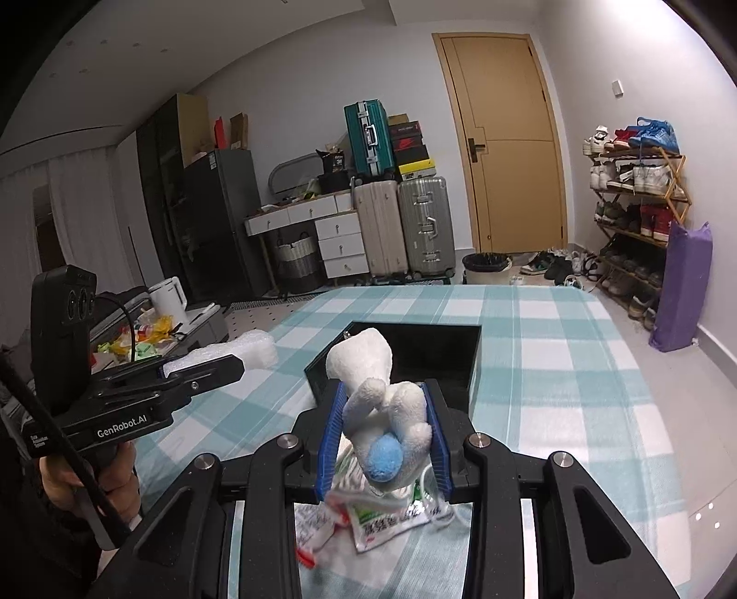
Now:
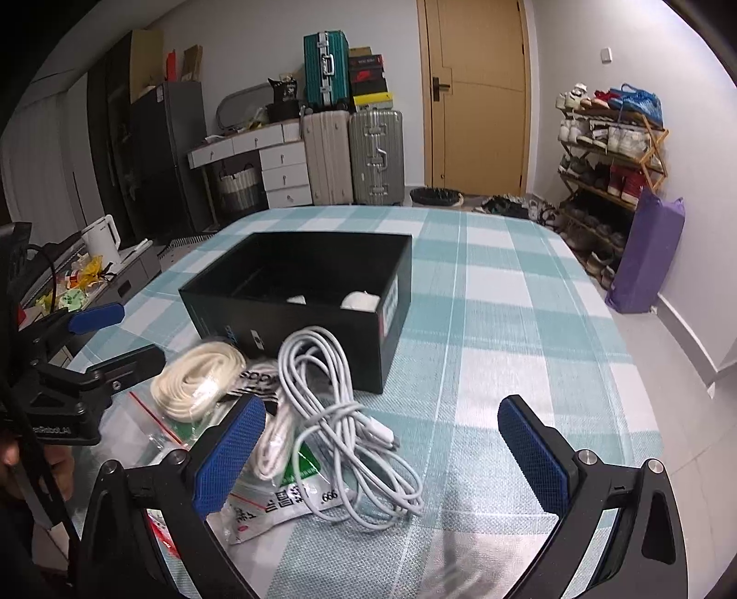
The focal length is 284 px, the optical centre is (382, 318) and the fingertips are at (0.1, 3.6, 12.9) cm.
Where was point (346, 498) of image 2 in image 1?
[449, 510]
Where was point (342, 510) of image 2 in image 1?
[448, 517]
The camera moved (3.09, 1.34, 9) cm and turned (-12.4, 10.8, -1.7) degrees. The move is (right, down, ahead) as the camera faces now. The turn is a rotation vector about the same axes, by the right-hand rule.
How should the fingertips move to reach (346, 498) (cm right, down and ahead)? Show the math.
Same point in image 1: (449, 510)
Lens distortion: too large to triangulate
Depth by eye ≈ 11.0 cm
Right of the camera ≈ -1.7 cm
Down from the camera ≈ 8.2 cm
Offset = (right, down, depth) − fingertips = (-1.7, 8.2, 11.0) − (0.1, 3.6, 12.9) = (-1.8, 4.6, -1.9) cm
Between the fingers? no
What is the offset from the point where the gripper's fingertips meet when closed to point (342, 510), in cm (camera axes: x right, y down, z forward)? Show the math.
Same point in image 1: (448, 517)
Lens distortion: too large to triangulate
Depth by eye ≈ 13.5 cm
Right of the camera ≈ -2.3 cm
Down from the camera ≈ 11.1 cm
Offset = (right, down, depth) − fingertips = (-2.3, 11.1, 13.5) − (0.1, 3.6, 12.9) = (-2.4, 7.5, 0.6) cm
Between the fingers? no
